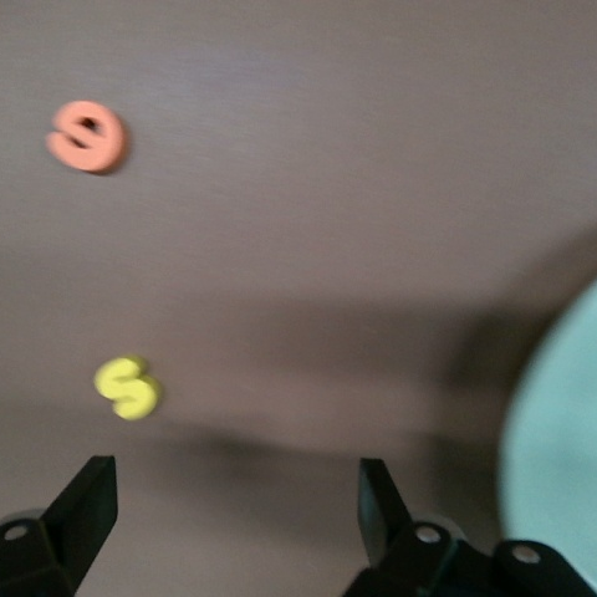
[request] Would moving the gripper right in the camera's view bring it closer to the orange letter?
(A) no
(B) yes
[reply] (A) no
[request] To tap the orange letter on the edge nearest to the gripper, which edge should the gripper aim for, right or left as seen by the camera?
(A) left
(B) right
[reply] (B) right
